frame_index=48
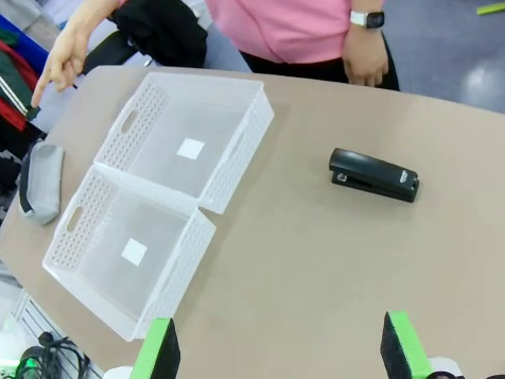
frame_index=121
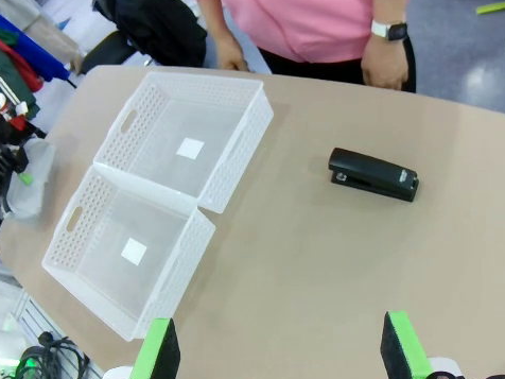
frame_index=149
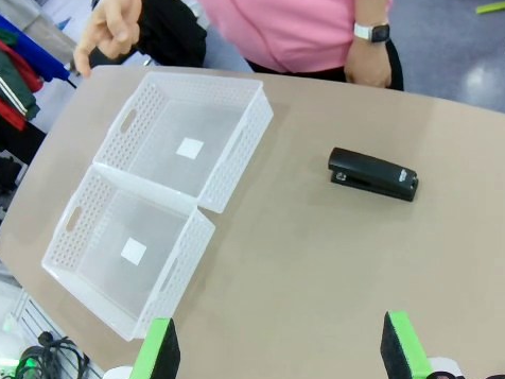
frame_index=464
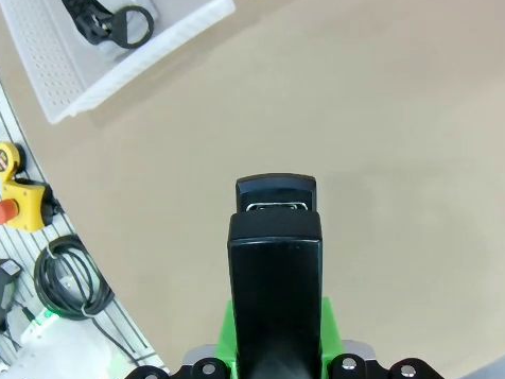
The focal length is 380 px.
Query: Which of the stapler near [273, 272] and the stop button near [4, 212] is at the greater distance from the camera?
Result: The stop button
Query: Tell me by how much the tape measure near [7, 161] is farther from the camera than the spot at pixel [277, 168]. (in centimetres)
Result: 16.8 centimetres
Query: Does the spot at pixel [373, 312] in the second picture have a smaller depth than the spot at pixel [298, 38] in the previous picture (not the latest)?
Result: Yes
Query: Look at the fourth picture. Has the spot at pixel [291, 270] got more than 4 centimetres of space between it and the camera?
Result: Yes
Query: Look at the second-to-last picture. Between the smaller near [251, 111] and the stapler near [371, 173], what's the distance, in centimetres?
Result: 20.9 centimetres
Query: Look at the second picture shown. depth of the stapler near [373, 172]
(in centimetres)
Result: 46.3 centimetres
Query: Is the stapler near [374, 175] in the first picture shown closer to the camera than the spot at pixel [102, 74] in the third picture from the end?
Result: Yes
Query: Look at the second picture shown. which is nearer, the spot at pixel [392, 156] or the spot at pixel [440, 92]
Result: The spot at pixel [392, 156]
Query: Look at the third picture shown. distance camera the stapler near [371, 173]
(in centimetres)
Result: 46.3 centimetres
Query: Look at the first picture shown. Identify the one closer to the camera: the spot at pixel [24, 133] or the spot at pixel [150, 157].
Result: The spot at pixel [150, 157]
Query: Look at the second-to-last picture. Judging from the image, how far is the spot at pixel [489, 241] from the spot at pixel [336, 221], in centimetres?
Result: 20.3 centimetres
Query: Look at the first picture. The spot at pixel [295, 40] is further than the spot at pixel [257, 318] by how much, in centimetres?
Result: 18.7 centimetres
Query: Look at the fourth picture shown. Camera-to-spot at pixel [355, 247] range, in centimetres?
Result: 39.0 centimetres
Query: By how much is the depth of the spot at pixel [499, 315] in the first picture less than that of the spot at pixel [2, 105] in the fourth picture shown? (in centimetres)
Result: 22.4 centimetres
